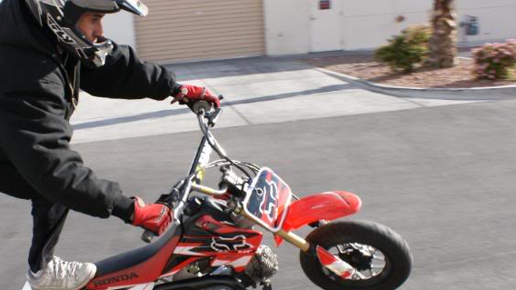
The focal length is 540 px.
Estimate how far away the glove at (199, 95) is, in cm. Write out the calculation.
Edges: (172, 98), (220, 103)
True span ~ 18.2 cm
Apparent span = sqrt((220 - 172)**2 + (103 - 98)**2) = 48 px
Distance = focal length * true span / apparent span = 540 * 18.2 / 48 = 204.8 cm
